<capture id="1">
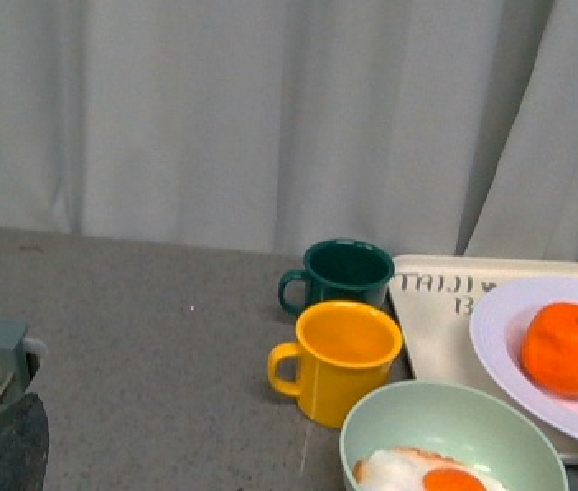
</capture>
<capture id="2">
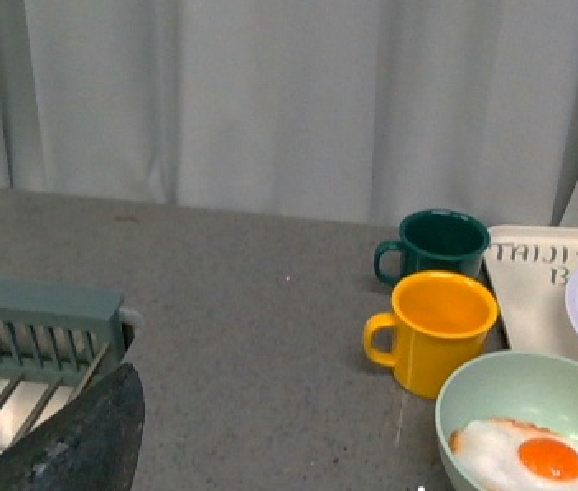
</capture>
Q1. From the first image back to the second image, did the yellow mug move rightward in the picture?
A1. yes

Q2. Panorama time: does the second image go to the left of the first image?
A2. yes

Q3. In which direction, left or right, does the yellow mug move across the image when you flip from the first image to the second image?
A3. right

